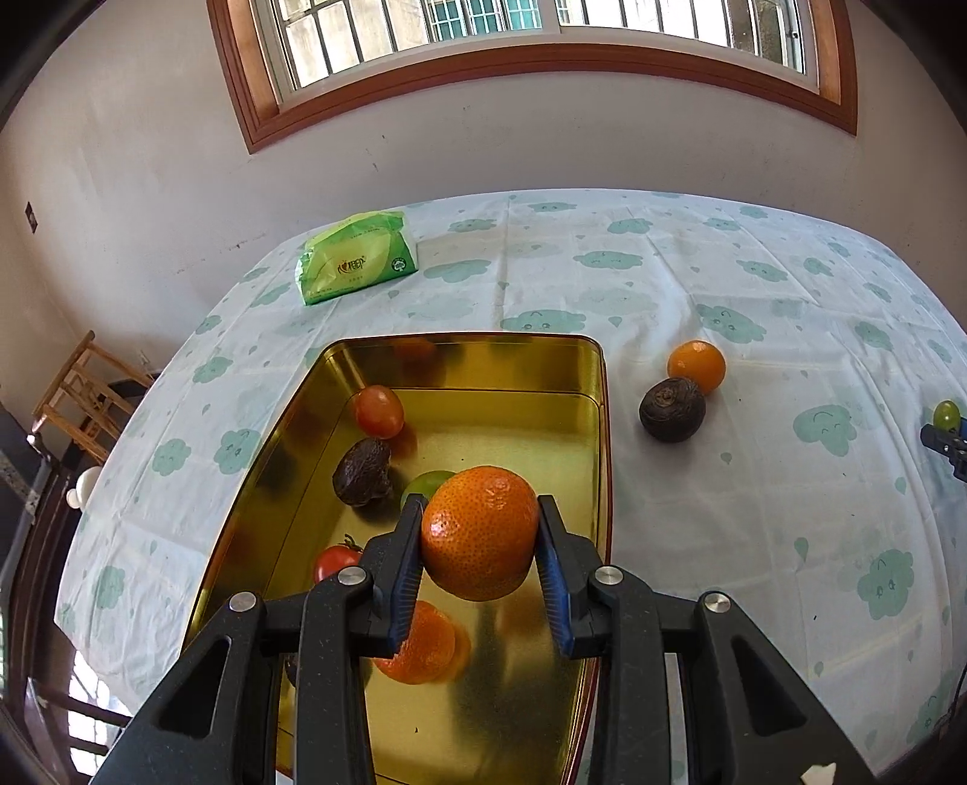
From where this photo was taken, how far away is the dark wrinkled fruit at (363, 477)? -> 18.4 cm
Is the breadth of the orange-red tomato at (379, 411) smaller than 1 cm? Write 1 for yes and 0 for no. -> 0
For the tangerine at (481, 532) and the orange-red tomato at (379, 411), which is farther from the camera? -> The orange-red tomato
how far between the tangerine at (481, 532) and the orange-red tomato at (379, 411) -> 14.1 cm
